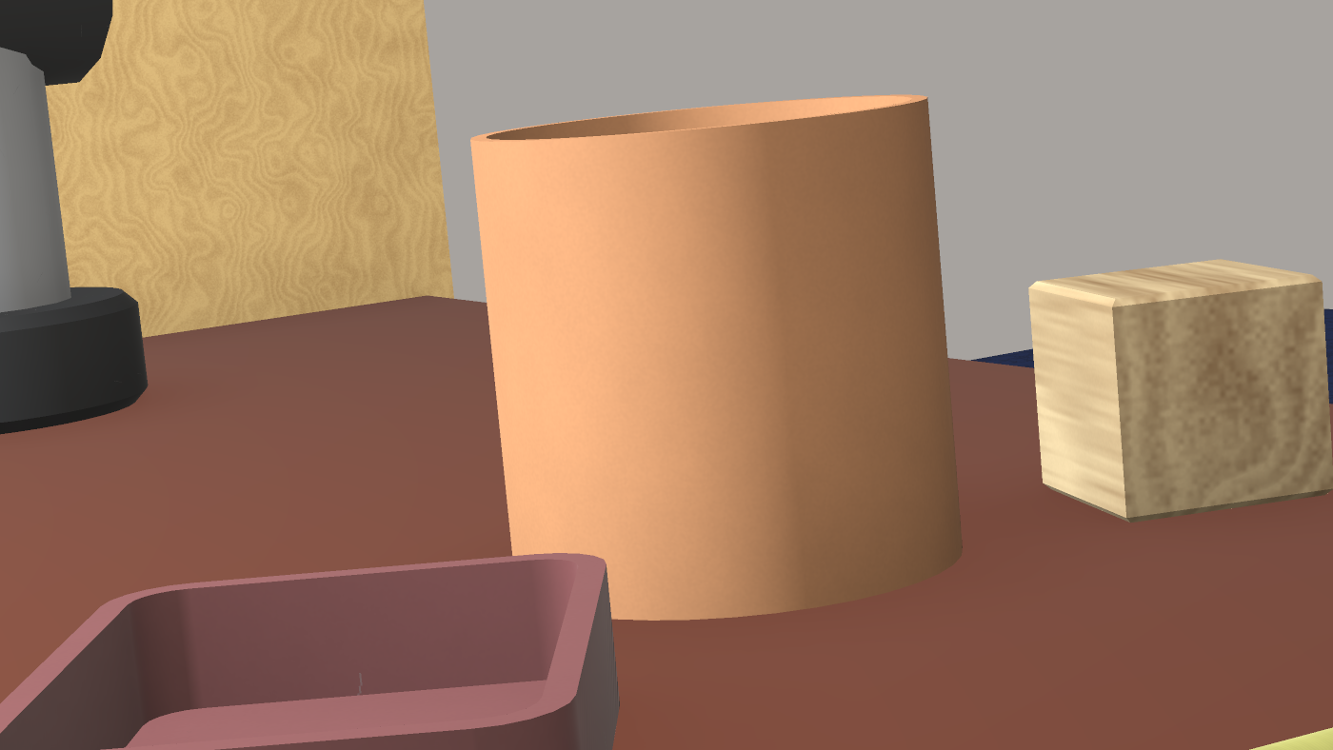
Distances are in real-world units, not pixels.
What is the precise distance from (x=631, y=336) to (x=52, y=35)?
402mm

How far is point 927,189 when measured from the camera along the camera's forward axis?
1.660ft

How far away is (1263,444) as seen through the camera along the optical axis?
0.540 metres

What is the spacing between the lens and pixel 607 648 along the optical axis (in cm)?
41.8

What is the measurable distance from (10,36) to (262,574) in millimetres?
313

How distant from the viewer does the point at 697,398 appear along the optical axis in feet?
1.580

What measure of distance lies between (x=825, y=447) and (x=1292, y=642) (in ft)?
0.309

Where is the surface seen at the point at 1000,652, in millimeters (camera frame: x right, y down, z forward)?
(55, 46, 445)

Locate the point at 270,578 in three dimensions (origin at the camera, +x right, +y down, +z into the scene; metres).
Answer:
(-0.065, 0.034, 0.444)

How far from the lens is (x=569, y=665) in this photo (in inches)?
14.44

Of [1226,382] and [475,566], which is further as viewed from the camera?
[1226,382]

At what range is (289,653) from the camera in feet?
1.452

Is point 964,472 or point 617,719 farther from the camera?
point 964,472

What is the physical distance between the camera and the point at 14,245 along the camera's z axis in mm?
823

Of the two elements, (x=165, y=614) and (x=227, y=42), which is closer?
(x=165, y=614)

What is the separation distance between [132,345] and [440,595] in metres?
0.424

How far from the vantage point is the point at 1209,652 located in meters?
0.433
